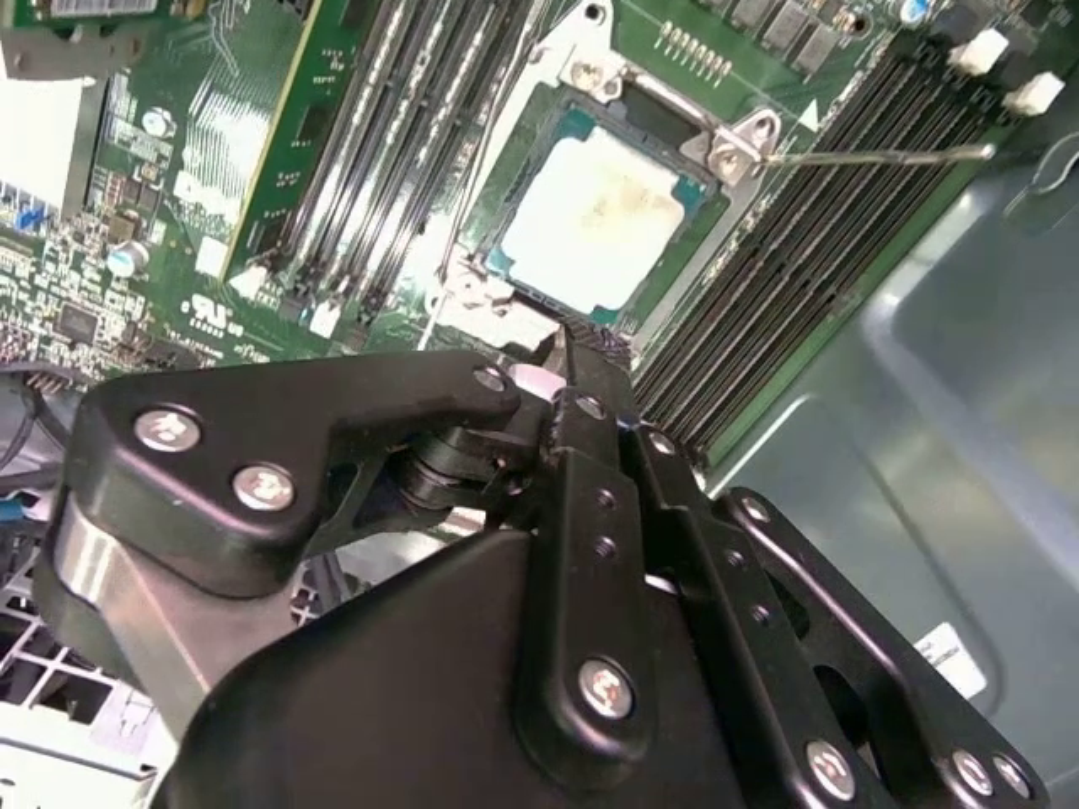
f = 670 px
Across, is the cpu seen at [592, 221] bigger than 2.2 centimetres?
yes
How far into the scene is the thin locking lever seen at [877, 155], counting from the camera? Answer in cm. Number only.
18.6
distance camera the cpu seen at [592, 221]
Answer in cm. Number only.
19.3
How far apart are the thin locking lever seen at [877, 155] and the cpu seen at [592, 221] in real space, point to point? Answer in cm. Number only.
8.1
